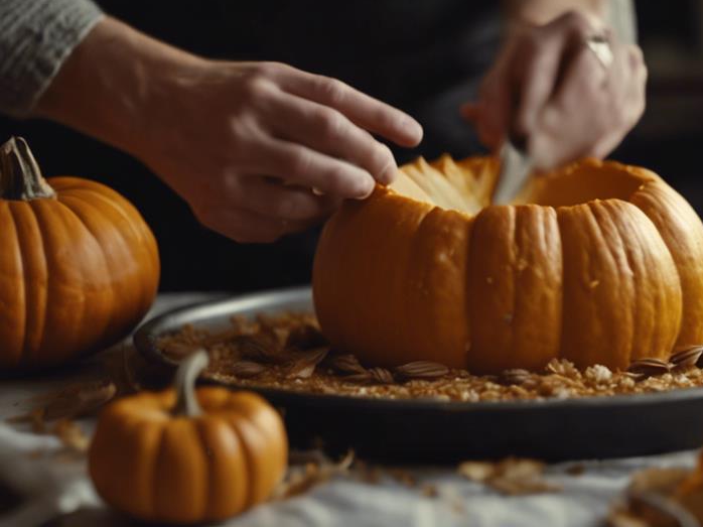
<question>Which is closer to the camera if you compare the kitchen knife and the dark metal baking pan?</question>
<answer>the dark metal baking pan</answer>
